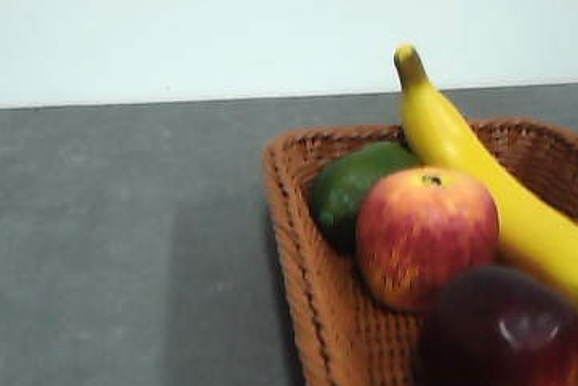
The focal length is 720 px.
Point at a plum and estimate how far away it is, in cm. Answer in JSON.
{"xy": [501, 345], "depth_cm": 26.8}
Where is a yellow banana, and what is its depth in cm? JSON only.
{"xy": [516, 210], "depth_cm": 38.1}
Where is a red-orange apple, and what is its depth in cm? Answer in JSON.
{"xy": [426, 233], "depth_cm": 33.4}
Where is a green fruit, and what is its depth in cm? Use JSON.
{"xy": [354, 184], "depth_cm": 40.0}
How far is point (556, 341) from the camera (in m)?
0.265
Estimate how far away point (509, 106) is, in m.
0.701
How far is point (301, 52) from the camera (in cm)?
71.8
